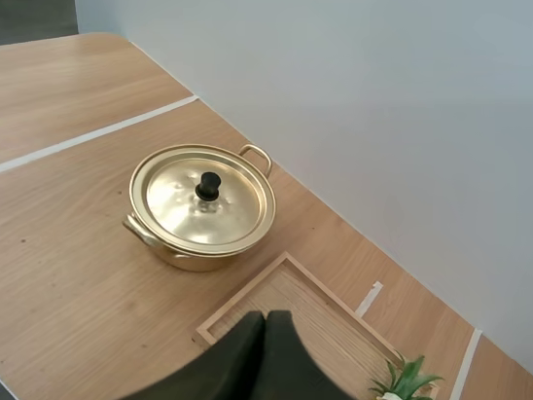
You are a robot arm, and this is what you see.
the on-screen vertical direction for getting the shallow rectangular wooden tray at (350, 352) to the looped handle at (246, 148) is up
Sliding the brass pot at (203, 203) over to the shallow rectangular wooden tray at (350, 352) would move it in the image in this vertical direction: down.
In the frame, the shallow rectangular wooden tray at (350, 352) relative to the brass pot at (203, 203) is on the right.
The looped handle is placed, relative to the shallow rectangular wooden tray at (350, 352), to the left in this shot.
